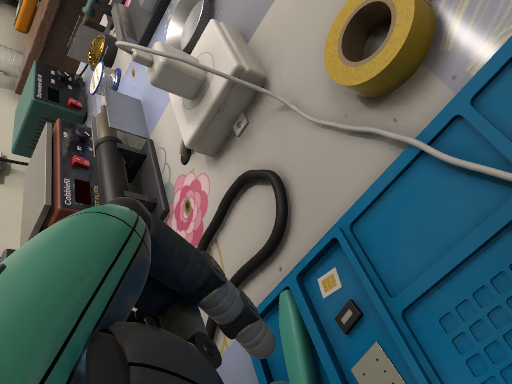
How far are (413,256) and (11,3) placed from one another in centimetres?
149.9

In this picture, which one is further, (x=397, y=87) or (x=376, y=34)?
(x=376, y=34)

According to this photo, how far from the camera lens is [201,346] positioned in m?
0.16

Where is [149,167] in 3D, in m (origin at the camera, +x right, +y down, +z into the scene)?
(-0.114, -0.026, 0.483)

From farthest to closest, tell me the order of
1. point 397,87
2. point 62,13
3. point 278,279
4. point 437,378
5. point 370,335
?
1. point 62,13
2. point 278,279
3. point 397,87
4. point 370,335
5. point 437,378

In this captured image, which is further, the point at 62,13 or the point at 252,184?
the point at 62,13

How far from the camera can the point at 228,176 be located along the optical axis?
36.7cm

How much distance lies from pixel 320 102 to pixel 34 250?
0.23 m

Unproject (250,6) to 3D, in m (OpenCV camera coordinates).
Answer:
(-0.005, -0.165, 0.402)

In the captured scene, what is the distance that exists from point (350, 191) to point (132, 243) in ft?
0.54

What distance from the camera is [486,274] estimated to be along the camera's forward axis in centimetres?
18.6

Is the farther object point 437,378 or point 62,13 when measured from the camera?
point 62,13

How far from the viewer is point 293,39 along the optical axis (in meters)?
0.34

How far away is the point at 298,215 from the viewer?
0.950 feet

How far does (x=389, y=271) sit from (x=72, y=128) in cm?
56.7

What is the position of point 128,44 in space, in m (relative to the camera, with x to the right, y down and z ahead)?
(-0.091, -0.105, 0.323)

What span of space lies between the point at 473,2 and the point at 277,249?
6.99 inches

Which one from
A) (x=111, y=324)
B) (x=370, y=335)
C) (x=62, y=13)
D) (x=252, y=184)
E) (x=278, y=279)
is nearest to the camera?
(x=111, y=324)

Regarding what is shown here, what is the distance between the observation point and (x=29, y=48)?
38.62 inches

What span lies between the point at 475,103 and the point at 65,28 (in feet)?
3.17

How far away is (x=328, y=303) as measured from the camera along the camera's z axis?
9.81 inches

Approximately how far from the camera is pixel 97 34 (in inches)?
30.55

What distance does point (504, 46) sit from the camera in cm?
19.9
